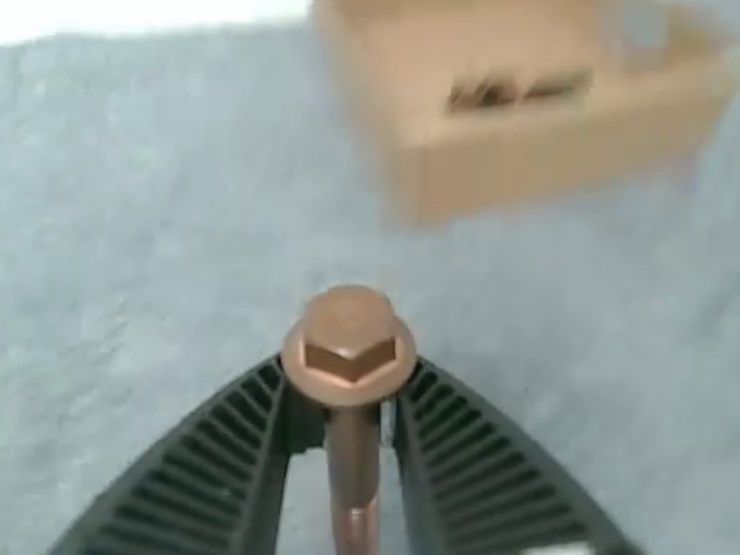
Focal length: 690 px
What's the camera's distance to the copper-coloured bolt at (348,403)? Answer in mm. 114 mm
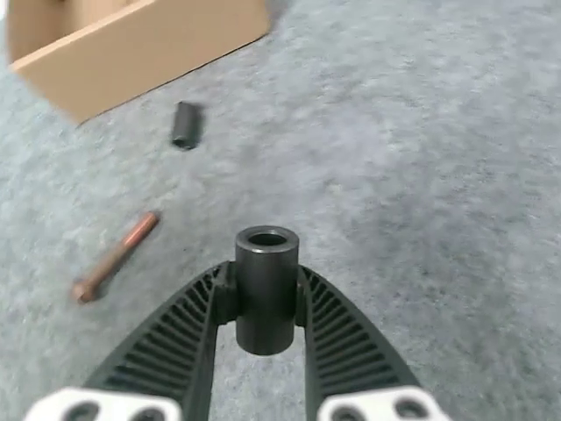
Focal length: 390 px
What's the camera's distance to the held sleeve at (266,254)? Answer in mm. 116 mm
